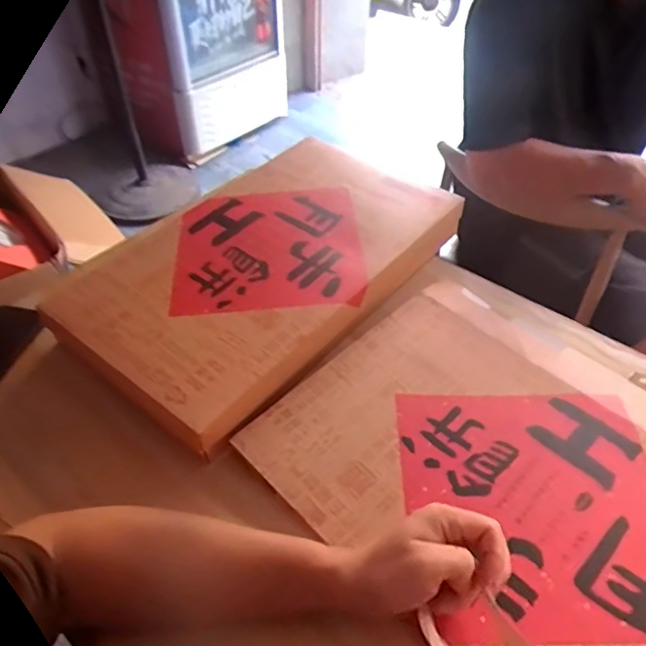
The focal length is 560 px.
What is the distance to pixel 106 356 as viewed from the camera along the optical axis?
589 mm

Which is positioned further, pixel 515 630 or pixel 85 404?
pixel 85 404

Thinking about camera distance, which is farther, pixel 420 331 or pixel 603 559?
pixel 420 331

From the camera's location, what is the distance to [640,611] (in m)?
0.447

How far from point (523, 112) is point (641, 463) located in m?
0.698

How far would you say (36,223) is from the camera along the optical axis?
133.8 centimetres

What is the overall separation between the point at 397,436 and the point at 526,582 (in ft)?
0.561

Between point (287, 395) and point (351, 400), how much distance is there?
2.65 inches

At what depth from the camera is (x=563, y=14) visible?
2.962 feet

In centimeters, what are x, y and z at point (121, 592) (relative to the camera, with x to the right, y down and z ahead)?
(-16.0, 21.4, 44.3)

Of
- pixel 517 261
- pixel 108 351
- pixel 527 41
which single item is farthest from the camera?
pixel 517 261

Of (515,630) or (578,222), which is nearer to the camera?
(515,630)

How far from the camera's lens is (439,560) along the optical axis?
0.395 m

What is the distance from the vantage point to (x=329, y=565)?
42.7 centimetres

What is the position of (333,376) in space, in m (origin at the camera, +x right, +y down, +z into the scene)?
(0.011, 0.058, 0.598)

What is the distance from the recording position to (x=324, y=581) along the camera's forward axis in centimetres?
43.3

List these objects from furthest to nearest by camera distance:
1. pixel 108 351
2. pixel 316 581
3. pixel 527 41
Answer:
1. pixel 527 41
2. pixel 108 351
3. pixel 316 581

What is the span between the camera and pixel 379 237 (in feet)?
2.330

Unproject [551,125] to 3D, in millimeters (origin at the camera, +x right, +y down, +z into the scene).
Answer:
(424, -368, 1039)

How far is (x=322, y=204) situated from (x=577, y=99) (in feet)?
1.897

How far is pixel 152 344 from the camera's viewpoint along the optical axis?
1.912 ft

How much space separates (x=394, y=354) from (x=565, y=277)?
2.146 feet

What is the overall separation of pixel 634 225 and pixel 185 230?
747mm
